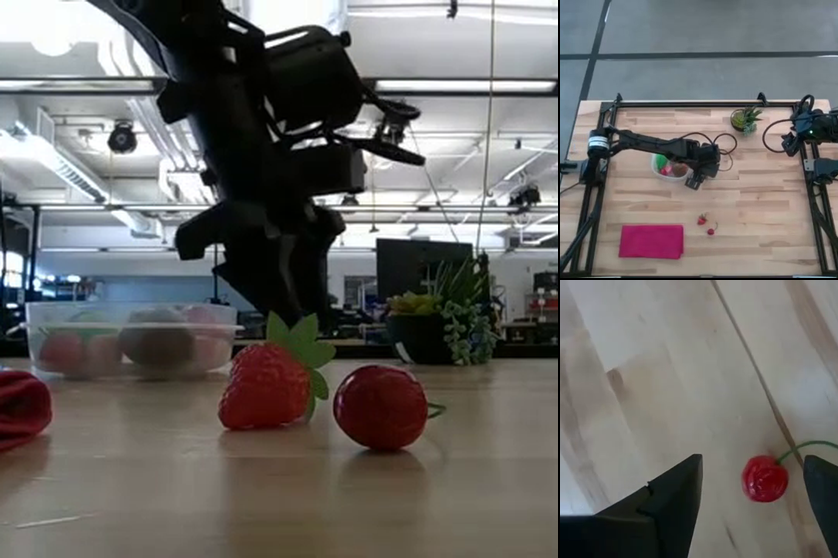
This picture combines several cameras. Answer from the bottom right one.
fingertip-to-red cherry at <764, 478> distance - 4 cm
